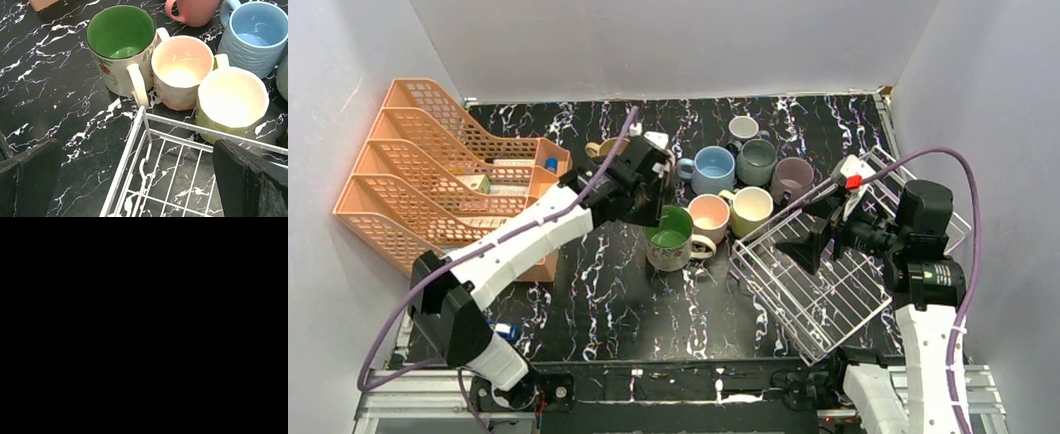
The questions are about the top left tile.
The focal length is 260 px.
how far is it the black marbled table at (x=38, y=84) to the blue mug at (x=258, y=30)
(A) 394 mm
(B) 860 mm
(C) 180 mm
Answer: (A)
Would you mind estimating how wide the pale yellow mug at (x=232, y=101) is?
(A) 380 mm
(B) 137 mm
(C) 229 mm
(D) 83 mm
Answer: (D)
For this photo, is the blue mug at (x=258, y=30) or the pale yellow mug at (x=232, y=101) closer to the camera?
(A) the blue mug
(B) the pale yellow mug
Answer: (B)
